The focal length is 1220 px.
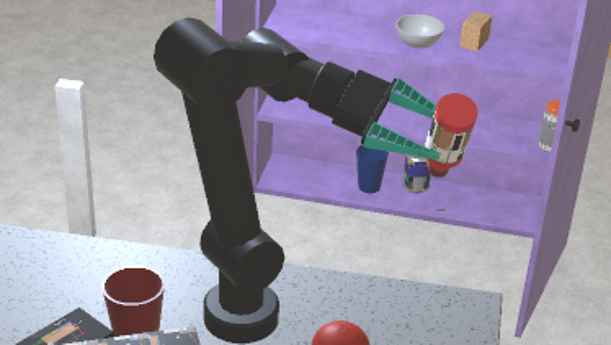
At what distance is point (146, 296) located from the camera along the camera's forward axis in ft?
5.182

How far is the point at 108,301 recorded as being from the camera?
1.513 metres

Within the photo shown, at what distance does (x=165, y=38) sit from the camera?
4.494 ft

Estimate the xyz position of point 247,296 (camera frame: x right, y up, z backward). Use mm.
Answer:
(-75, -161, -1571)

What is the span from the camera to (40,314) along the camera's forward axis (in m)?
1.624

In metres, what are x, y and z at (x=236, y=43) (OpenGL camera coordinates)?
(-0.083, 0.154, -1.469)

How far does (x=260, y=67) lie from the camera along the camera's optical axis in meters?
1.535

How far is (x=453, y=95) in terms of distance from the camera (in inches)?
65.12

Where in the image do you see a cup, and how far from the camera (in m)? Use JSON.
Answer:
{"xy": [131, 291], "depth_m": 1.578}

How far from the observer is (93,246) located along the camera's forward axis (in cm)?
175.4

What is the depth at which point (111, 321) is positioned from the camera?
1538mm

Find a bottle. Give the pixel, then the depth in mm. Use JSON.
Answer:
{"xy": [450, 131], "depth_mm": 1637}
